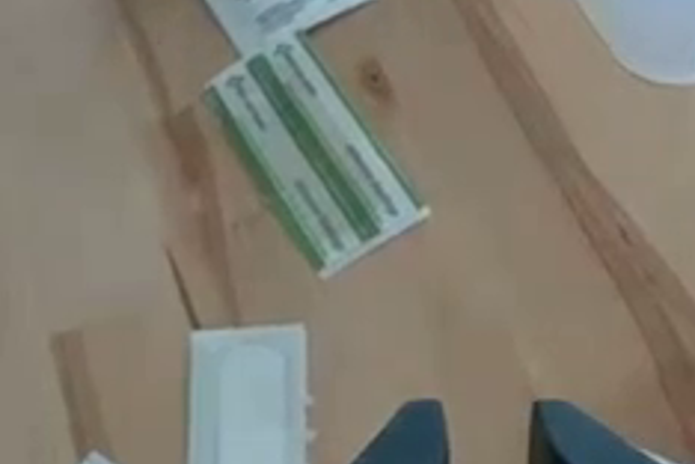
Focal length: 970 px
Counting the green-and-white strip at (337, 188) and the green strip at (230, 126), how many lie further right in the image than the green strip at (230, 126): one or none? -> One.
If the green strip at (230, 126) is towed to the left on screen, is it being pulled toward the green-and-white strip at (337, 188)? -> No.
